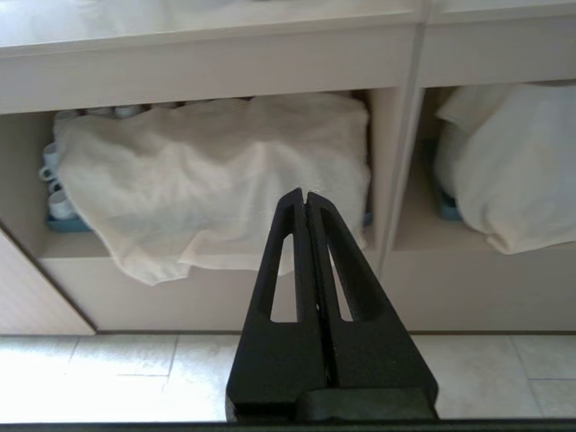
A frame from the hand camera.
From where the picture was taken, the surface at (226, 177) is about 82.4 cm away.
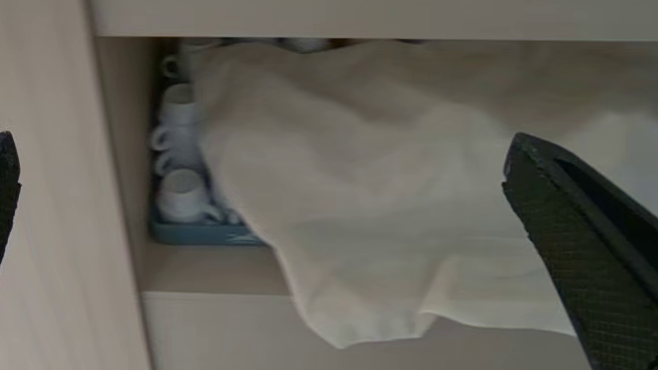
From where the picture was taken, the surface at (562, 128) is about 83.2 cm away.
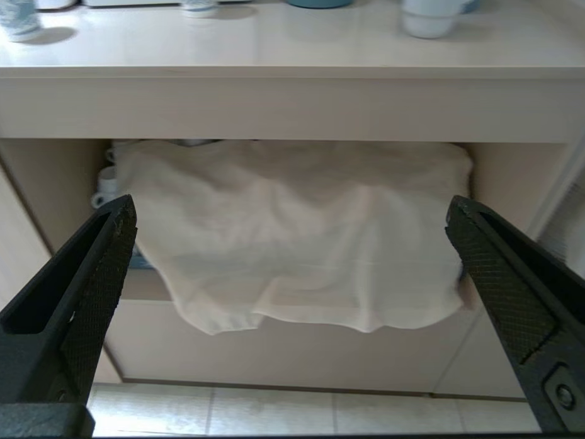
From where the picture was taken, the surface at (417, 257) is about 82.2 cm away.
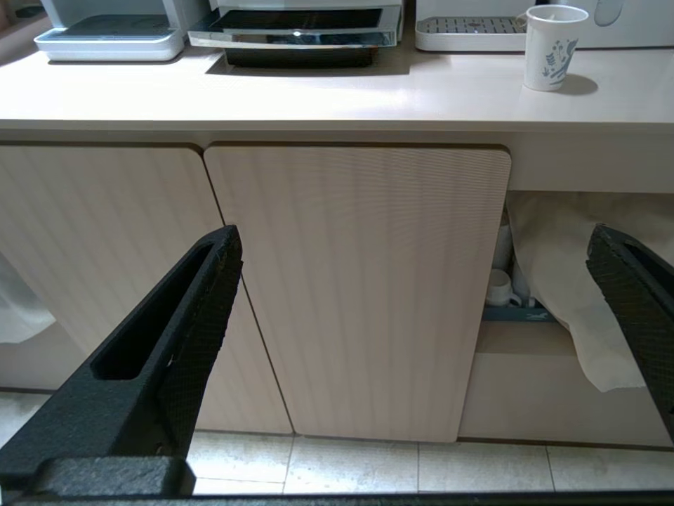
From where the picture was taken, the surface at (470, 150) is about 56.8 cm away.
